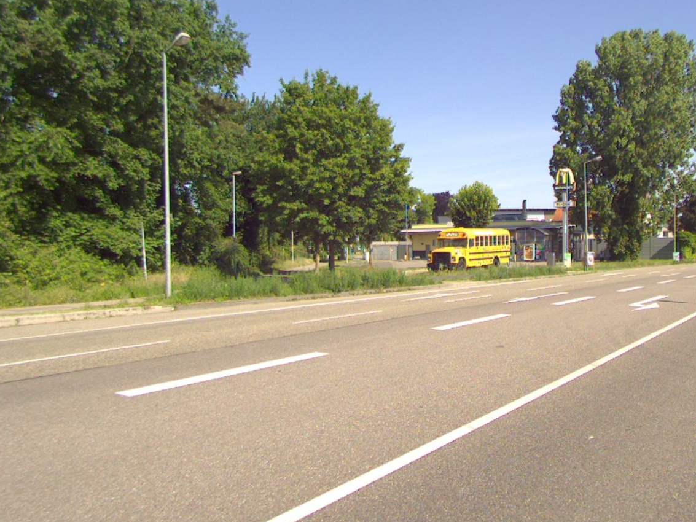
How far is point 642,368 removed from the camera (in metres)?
7.08

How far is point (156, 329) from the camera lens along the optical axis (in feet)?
37.8

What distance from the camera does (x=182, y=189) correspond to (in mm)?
39098

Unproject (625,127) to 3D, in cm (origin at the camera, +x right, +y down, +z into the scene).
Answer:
(2977, -1373, 6295)

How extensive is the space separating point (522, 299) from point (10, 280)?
15.1 meters

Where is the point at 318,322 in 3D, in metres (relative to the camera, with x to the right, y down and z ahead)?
(-0.54, 1.11, 11.41)

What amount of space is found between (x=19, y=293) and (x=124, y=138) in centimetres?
1237

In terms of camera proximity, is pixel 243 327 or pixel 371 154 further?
pixel 371 154

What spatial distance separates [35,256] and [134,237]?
7.15 m

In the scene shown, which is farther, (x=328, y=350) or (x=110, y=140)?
(x=110, y=140)

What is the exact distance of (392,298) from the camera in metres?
17.2

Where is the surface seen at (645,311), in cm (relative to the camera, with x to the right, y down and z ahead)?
(641, 105, 1269)

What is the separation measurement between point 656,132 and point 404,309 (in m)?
59.8

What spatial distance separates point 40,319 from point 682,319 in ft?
45.4

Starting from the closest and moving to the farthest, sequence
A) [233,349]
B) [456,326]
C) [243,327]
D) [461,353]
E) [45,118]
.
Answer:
[461,353] < [233,349] < [456,326] < [243,327] < [45,118]

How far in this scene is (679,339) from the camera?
30.0ft

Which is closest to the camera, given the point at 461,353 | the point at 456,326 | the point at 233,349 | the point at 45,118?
the point at 461,353

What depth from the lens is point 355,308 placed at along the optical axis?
14.2 meters

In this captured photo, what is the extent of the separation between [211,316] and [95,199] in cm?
1579

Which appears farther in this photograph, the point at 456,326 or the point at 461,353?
the point at 456,326

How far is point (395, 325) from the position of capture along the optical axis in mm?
10579

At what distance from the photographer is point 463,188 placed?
45.6 metres

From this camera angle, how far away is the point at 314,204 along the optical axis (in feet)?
87.9
